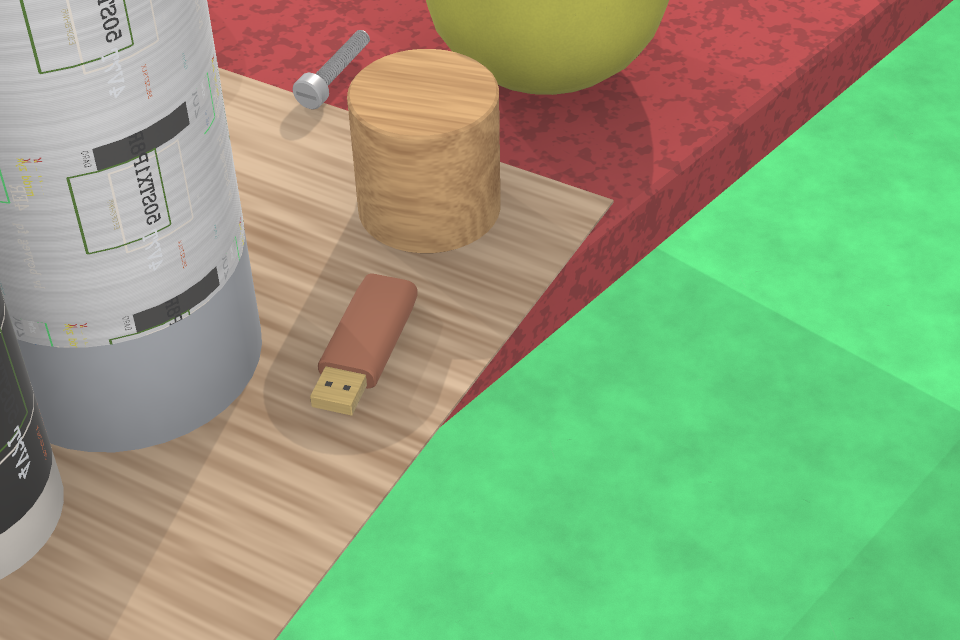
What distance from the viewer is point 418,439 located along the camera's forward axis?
0.421m

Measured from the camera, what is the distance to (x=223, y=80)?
54.1 centimetres

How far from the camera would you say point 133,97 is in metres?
0.350

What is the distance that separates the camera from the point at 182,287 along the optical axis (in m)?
0.393

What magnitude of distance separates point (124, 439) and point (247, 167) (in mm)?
122

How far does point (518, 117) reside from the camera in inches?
20.65

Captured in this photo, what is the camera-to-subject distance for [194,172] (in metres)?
0.378

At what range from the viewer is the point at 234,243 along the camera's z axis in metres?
0.409

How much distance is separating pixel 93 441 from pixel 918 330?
4.132 ft

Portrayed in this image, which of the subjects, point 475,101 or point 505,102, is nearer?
point 475,101

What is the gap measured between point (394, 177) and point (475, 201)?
0.027 metres

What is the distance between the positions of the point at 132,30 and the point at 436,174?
0.131m

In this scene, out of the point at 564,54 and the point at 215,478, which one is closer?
the point at 215,478

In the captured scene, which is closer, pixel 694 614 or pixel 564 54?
pixel 564 54

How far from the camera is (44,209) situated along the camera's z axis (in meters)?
0.360

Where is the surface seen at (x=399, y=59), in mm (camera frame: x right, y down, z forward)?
(-24, -78, 471)

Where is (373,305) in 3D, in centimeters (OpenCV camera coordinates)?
(-3.0, -0.4, 44.7)
